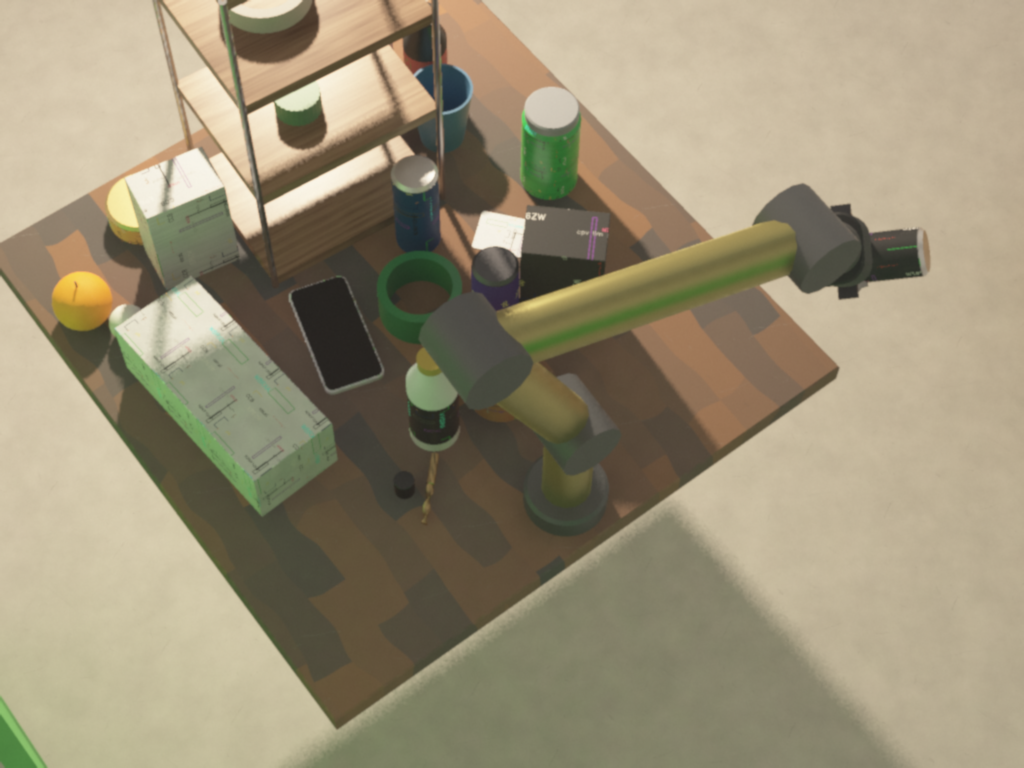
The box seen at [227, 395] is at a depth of 1.96 metres.
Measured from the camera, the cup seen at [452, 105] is 2.23 metres away.
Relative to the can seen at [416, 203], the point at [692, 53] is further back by 1.35 metres.
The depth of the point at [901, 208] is 3.24 metres.
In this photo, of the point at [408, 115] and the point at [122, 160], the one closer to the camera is the point at [408, 115].
